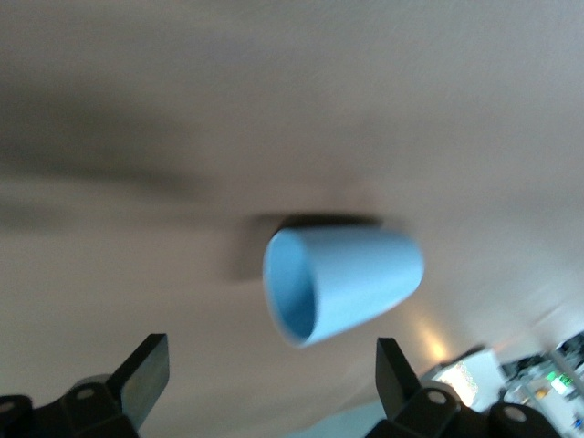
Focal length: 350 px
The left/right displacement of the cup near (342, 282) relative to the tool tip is 1.5 inches right.
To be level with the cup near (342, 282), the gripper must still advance 2.0 inches.
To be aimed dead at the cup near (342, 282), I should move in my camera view up.
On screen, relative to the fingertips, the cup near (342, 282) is higher.
